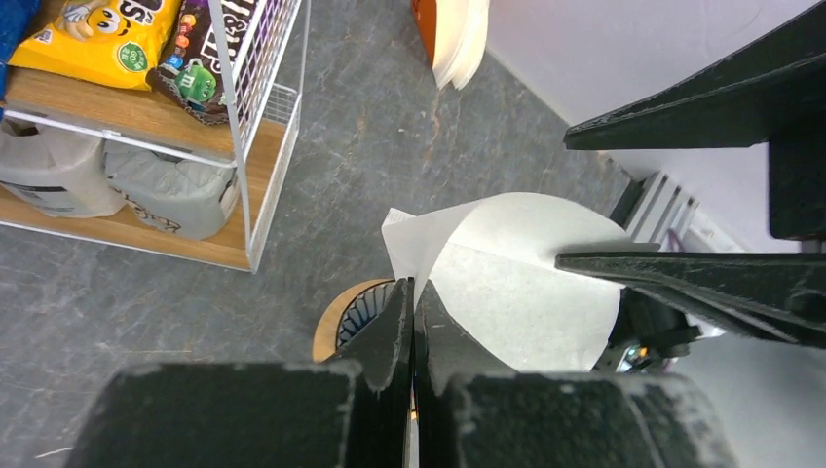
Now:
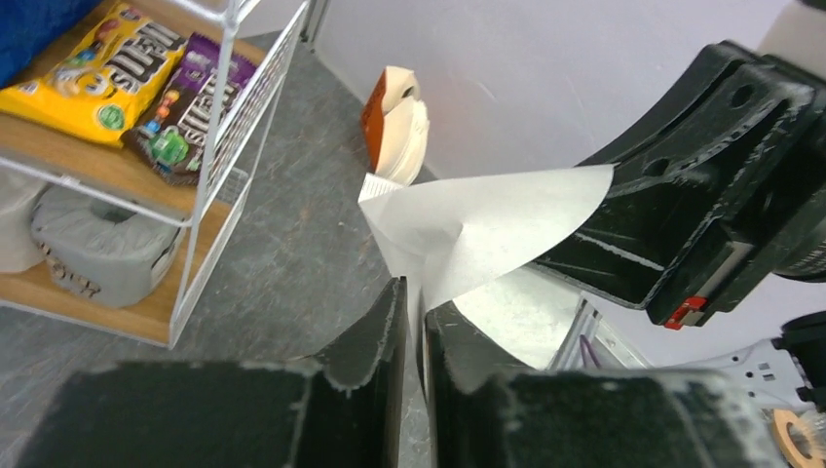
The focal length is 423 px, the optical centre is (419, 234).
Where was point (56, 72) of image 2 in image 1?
[65, 13]
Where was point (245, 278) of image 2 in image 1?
[312, 199]
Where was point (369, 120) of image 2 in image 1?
[420, 5]
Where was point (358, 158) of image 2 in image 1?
[413, 52]
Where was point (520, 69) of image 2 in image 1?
out of view
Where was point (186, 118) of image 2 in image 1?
[208, 45]
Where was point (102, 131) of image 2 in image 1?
[127, 74]
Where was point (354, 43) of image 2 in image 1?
out of view
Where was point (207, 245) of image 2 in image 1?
[269, 169]
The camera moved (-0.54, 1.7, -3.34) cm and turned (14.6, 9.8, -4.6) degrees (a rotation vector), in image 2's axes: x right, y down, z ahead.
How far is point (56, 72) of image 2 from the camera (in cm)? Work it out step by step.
Same point in image 1: (65, 13)
Lens distortion: small
With the camera's turn undone = (65, 13) rotated by (-14.6, -9.8, 4.6) degrees = (-11, 82)
Shift in x = -11 - 56 = -67 px
Pixels from centre = -11 - 419 = -430 px
Depth = (focal length * move right - pixels from centre * move ahead) / shift = (423 * (-0.54) - (-430) * (-3.34)) / (-67) = (-228.42 - 1436.2) / (-67) = -1664.62 / (-67) = 24.8 cm
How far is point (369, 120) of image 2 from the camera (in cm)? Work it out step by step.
Same point in image 1: (420, 5)
Lens distortion: small
With the camera's turn undone = (420, 5) rotated by (-14.6, -9.8, 4.6) degrees = (363, 126)
Shift in x = 363 - 369 = -6 px, too small to triangulate
Depth by eye: about 73.4 cm
